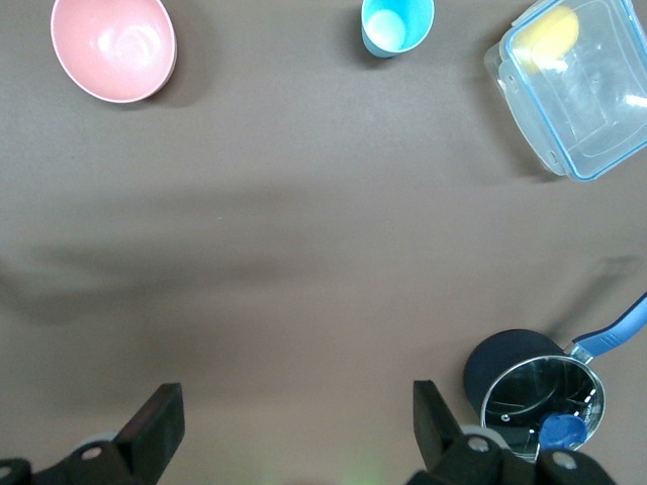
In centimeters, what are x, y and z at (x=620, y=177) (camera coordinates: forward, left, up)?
(53.1, -40.3, 9.2)

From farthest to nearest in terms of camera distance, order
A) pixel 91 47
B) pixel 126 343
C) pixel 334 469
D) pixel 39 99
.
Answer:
pixel 334 469 → pixel 126 343 → pixel 39 99 → pixel 91 47

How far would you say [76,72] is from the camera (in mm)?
447

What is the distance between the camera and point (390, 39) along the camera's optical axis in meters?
0.476

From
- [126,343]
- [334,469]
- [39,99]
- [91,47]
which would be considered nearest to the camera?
[91,47]

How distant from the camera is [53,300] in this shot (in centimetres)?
56.3

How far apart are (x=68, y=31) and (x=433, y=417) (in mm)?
541

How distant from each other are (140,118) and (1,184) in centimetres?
21.2

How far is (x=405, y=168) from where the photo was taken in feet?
1.716

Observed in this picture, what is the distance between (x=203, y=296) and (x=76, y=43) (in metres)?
0.347

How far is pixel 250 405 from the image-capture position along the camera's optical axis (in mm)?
617

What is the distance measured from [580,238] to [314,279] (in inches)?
15.11

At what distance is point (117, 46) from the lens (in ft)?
1.529

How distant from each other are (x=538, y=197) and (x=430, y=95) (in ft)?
0.679

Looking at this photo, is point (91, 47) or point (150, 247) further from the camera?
point (150, 247)

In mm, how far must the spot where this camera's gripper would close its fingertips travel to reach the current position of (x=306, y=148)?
396

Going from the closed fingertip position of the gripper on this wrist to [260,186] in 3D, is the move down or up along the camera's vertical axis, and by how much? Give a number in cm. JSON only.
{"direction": "up", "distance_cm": 13.7}

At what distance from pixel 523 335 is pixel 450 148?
0.297m

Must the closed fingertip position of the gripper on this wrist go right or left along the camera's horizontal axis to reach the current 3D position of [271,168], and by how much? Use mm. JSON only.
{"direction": "left", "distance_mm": 62}

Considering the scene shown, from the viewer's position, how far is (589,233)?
1.810 ft

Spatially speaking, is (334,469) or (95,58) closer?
(95,58)

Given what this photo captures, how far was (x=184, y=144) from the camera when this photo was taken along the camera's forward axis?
51.0 centimetres

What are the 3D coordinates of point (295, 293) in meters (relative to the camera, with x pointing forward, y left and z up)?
(0.568, 0.044, -0.072)

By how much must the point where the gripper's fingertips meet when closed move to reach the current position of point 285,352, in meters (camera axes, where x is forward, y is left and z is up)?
(0.429, 0.050, -0.104)

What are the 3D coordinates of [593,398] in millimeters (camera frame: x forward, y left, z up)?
(542, -375, -217)

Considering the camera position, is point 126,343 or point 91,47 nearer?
point 91,47

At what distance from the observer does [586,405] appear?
547mm
